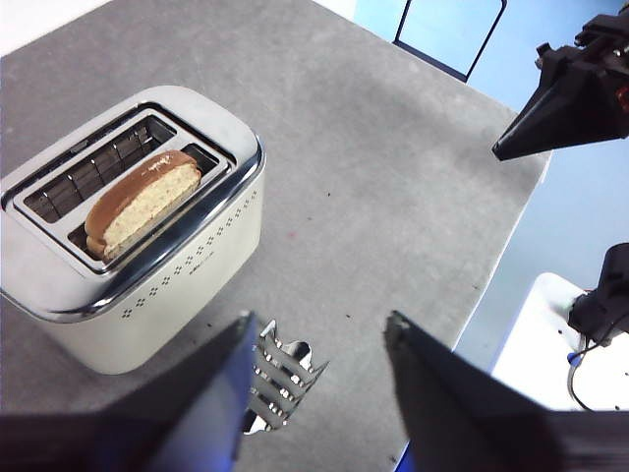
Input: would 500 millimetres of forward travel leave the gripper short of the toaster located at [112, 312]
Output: No
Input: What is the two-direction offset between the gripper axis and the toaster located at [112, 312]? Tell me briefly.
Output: It's 164 millimetres to the left and 107 millimetres down.
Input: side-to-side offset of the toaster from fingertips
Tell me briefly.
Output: Just about 164 millimetres to the left.
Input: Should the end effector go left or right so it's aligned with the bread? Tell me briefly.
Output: Left, judging by the image.
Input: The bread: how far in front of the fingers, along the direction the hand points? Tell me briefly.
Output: Estimated 226 millimetres.
